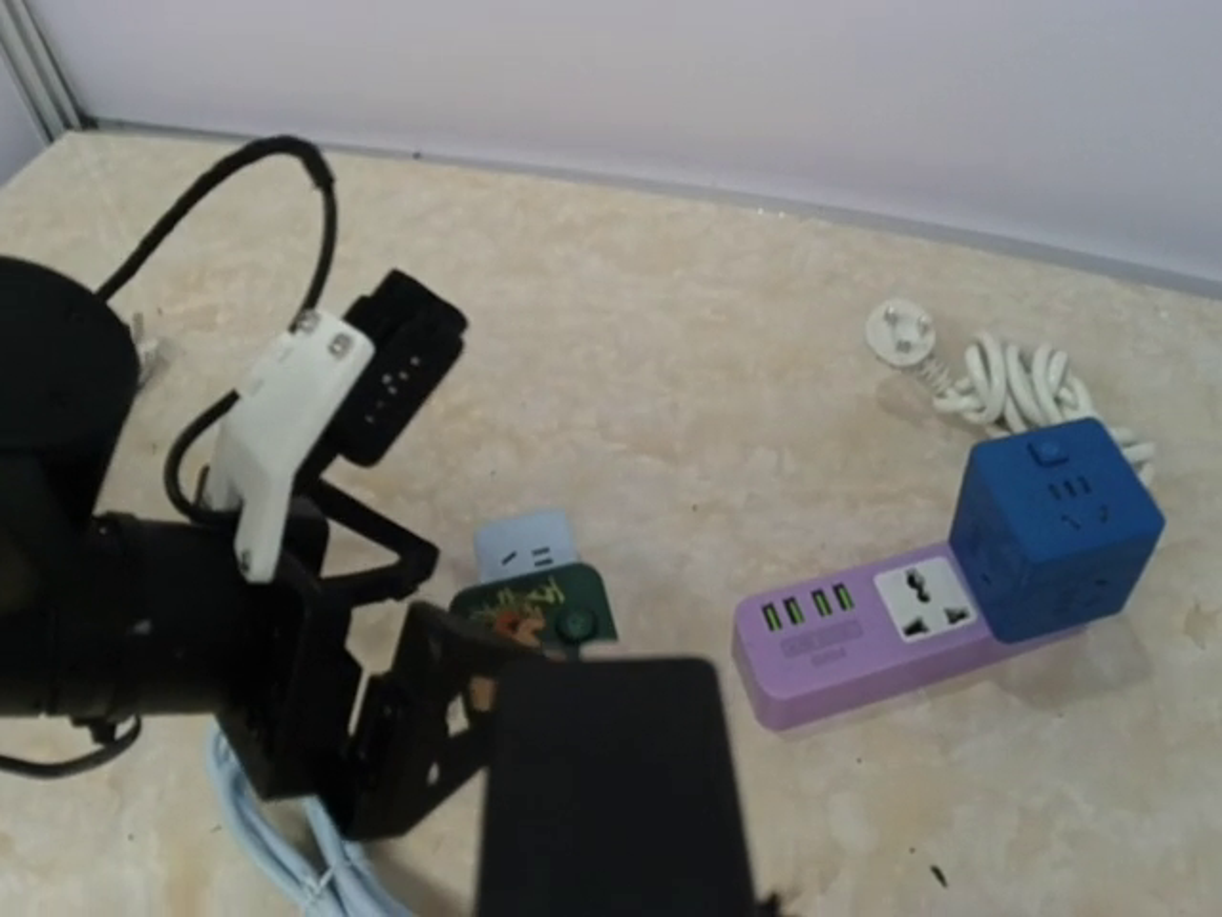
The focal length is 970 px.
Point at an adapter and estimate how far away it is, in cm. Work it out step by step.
Pixel: (863, 635)
Edges: (740, 671), (972, 601)
Span in pixels = √((972 − 740)² + (671 − 601)²) = 242 px
True span ≈ 10.0 cm
Distance = focal length × true span / span in pixels = 970 × 10.0 / 242 = 40.1 cm
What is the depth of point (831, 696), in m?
0.38
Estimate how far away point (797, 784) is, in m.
0.37
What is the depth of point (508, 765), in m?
0.09
